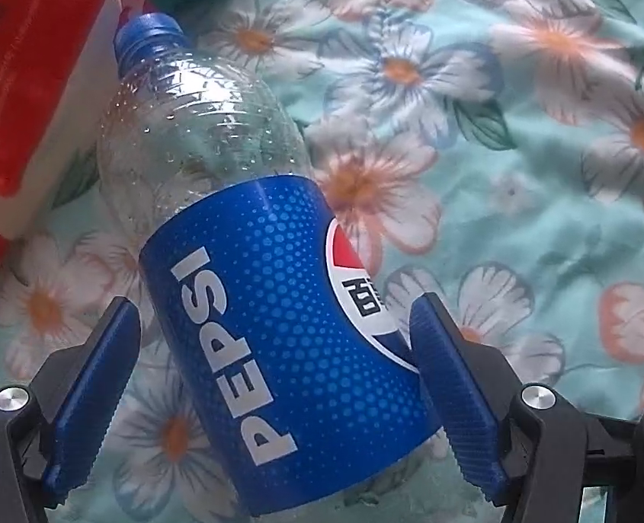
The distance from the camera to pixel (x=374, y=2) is 19.4 centimeters.
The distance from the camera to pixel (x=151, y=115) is 13.3 centimeters.
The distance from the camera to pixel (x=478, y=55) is 17.3 centimeters.
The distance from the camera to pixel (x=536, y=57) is 16.5 centimeters.
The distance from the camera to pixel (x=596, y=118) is 15.4 centimeters.
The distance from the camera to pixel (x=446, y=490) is 13.8 centimeters.
